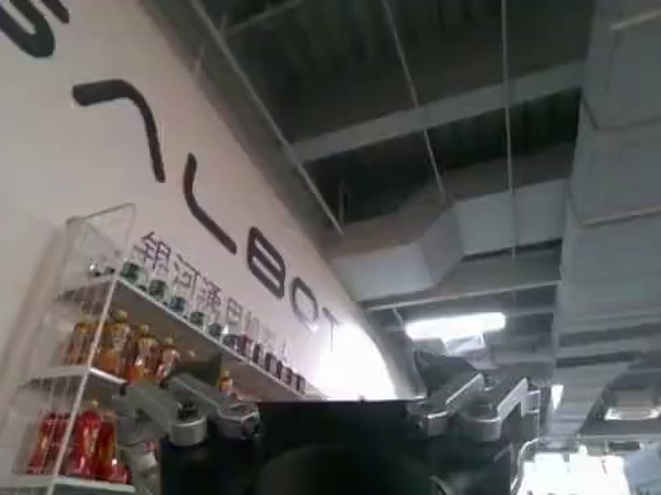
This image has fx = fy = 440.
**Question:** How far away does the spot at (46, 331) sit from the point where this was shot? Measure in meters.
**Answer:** 0.996m

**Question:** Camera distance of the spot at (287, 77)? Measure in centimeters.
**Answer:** 255.0cm

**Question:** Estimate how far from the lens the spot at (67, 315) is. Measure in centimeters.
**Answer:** 103.7cm

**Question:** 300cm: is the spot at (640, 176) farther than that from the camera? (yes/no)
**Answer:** no

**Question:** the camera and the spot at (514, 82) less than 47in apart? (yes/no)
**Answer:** no

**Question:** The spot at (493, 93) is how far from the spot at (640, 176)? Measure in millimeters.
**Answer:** 775mm

